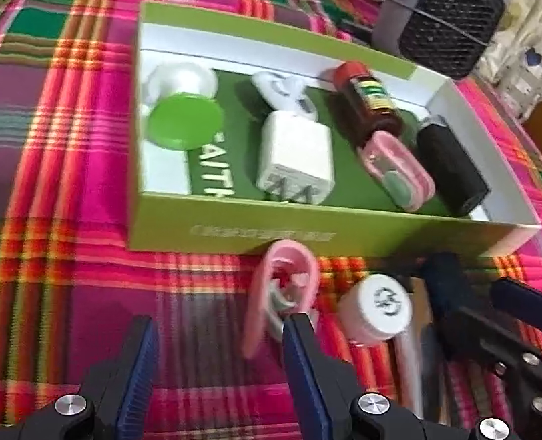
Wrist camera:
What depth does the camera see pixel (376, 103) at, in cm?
22.7 cm
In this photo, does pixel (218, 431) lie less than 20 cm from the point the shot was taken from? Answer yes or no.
Yes
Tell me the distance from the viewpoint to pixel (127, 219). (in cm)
15.7 cm
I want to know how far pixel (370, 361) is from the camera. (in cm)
16.2 cm
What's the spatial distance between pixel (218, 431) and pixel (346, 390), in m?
0.058 m
